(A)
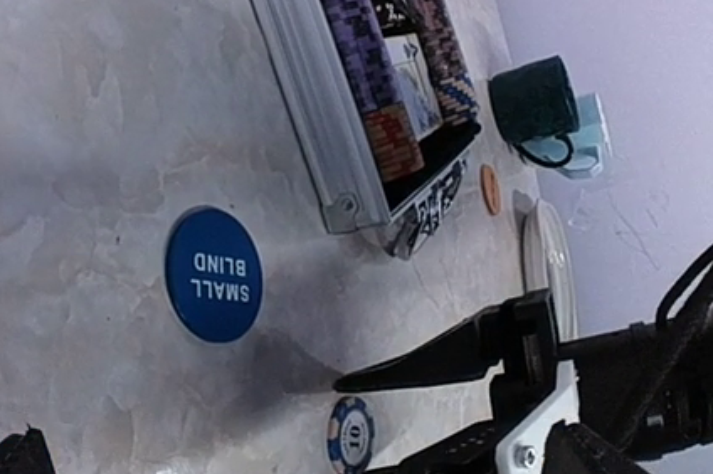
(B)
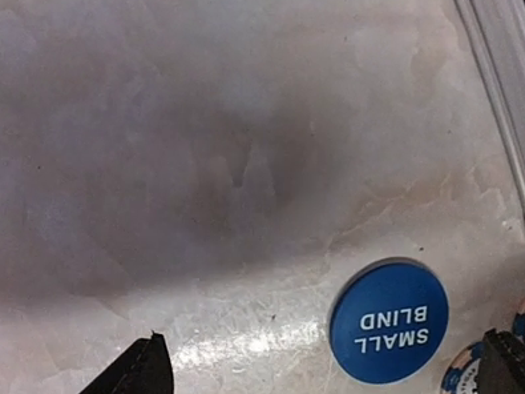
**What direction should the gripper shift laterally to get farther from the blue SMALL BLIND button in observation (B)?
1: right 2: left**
2: left

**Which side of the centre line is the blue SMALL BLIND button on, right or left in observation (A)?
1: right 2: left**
2: left

